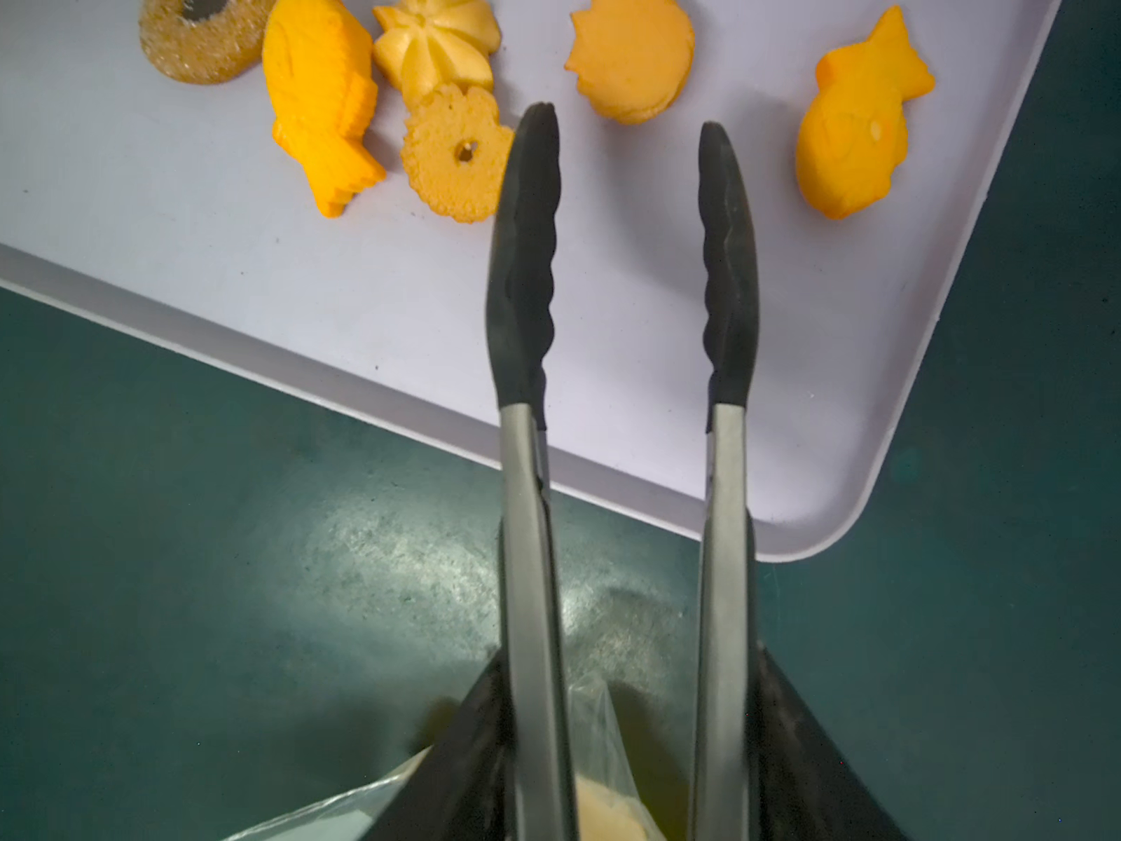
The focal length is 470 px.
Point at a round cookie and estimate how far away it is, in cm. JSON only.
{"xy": [630, 57], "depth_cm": 15.9}
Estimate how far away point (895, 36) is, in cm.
15.8
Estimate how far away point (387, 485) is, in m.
0.189
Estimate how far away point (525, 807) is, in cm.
7.2
